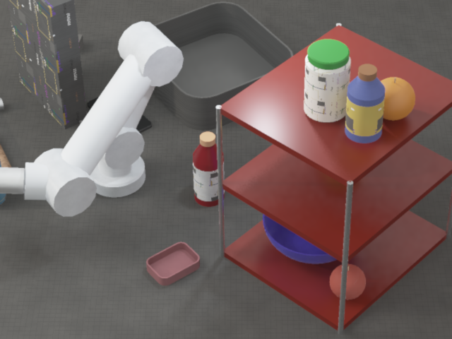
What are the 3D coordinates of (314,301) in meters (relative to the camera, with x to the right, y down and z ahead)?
(0.162, 0.240, 2.357)

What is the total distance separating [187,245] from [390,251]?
386 mm

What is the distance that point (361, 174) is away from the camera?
82.35 inches

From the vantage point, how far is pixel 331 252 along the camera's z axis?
2.209 meters

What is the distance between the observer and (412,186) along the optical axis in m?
2.325

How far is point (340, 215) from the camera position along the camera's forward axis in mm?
2272

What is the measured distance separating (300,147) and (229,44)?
87.1cm

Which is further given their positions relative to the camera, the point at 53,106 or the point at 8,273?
the point at 53,106

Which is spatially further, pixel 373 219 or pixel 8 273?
pixel 8 273

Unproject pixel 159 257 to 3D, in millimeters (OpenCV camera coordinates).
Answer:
(-127, 167, 2452)

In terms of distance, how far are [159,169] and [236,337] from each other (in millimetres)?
481

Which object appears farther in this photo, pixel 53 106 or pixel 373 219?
pixel 53 106

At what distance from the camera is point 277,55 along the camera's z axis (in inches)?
112.80

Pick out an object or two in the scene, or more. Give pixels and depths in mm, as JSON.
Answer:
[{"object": "jar", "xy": [326, 80], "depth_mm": 2121}, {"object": "bottle", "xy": [365, 106], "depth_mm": 2094}]

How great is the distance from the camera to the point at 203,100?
8.830ft

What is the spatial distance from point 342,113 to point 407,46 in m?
0.828

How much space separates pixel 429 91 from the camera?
2247mm

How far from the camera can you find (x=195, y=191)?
2559 millimetres
